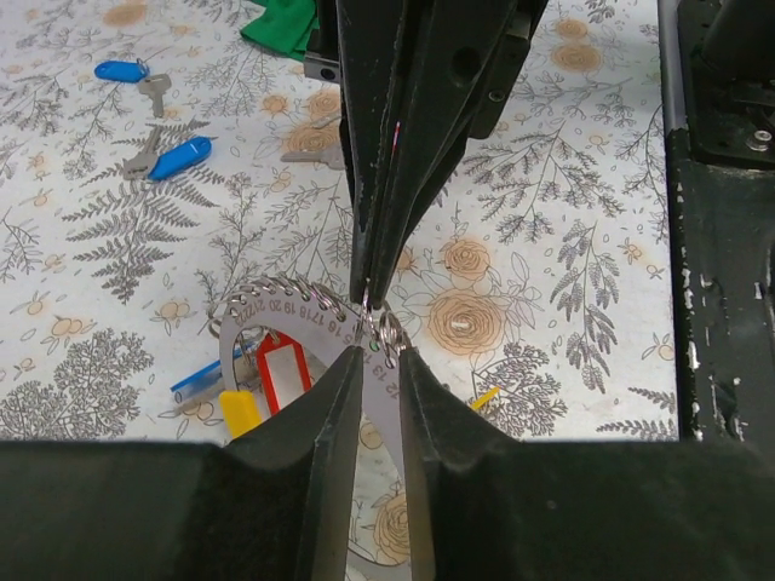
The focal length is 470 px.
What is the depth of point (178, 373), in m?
0.241
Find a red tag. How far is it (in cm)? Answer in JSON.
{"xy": [286, 380], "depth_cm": 19.0}
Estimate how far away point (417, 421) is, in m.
0.089
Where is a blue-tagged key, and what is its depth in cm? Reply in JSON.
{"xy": [197, 148], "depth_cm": 32.3}
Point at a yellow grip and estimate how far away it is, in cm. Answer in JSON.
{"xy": [237, 404], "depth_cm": 19.3}
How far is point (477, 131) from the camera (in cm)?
18.5
